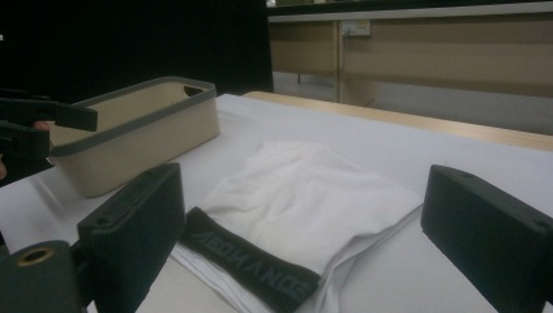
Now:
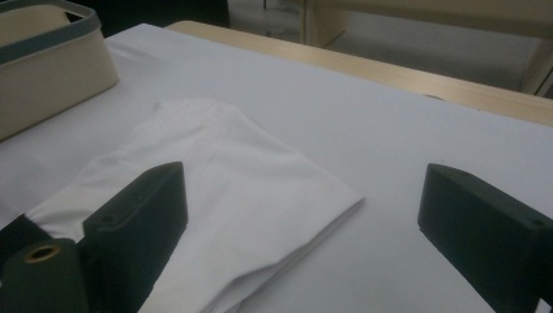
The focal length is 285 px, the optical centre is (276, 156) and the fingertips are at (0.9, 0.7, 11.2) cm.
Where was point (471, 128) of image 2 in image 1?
[506, 157]
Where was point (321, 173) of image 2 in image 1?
[393, 185]
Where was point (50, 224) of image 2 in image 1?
[211, 214]
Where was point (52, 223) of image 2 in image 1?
[213, 213]
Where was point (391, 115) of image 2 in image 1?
[438, 149]
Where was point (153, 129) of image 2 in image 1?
[262, 160]
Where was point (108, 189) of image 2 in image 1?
[242, 195]
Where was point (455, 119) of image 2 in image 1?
[491, 151]
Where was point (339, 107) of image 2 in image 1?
[396, 144]
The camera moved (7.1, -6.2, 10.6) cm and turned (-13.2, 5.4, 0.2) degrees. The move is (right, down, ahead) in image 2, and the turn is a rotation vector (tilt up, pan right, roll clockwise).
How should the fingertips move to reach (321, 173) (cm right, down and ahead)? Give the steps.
In image 1: (393, 185)
Lens distortion: small
Without the rotation = (393, 185) rotated by (13.2, -5.4, -0.2) degrees = (363, 119)
Parallax in y = 119 - 173 = -54 px
Pixels from centre = 119 - 156 = -37 px
Depth = (focal length * move down - pixels from centre * move ahead) / parallax = (285 * (-6.2) - (-37) * 10.6) / (-54) = (-1767 - (-392.2)) / (-54) = -1374.8 / (-54) = 25.5 cm
Right of the camera = (x - centre x) * depth / focal length = (321 - 276) * 25.5 / 285 = 4.0 cm
Down from the camera = (y - centre y) * depth / focal length = (173 - 156) * 25.5 / 285 = 1.5 cm
Offset = (right, down, depth) - fingertips = (4.0, 1.5, 25.5) - (0.9, 0.7, 11.2) = (3.1, 0.8, 14.3) cm
Between the fingers? no
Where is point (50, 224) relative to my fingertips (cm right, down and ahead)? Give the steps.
In image 1: (211, 214)
Lens distortion: small
Without the rotation = (211, 214) rotated by (13.2, -5.4, -0.2) degrees = (184, 148)
Parallax in x = 184 - 50 = 134 px
Pixels from centre = 184 - 276 = -92 px
Depth = (focal length * move right - pixels from centre * move ahead) / parallax = (285 * 7.1 - (-92) * 10.6) / 134 = (2023.5 - (-975.2)) / 134 = 2998.7 / 134 = 22.4 cm
Right of the camera ≈ -18.0 cm
Down from the camera ≈ 5.5 cm
Offset = (right, down, depth) - fingertips = (-18.0, 5.5, 22.4) - (0.9, 0.7, 11.2) = (-18.9, 4.8, 11.2) cm
Between the fingers? no
